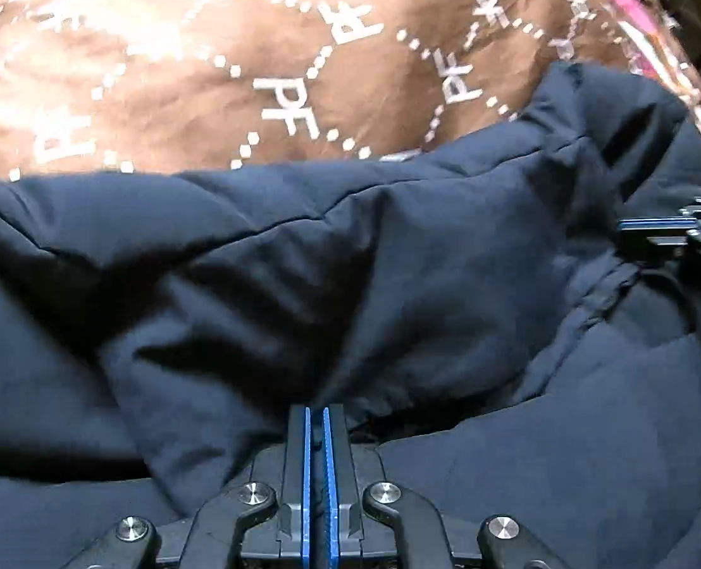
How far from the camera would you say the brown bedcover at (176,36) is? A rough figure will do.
roughly 159mm
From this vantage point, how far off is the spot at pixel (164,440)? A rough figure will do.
roughly 83mm
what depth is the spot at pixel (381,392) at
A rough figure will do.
roughly 118mm
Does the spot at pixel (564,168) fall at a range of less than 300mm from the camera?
yes
